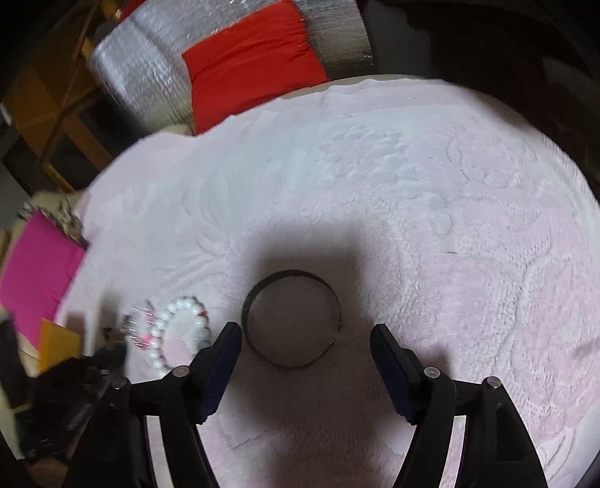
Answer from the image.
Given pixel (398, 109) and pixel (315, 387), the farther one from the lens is pixel (398, 109).
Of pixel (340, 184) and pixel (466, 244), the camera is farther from pixel (340, 184).
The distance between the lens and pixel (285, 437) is one hundred two millimetres.
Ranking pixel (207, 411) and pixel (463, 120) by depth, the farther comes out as pixel (463, 120).
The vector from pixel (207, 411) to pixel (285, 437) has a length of sixty millimetres.
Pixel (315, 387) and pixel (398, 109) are two hundred ninety-eight millimetres apart.
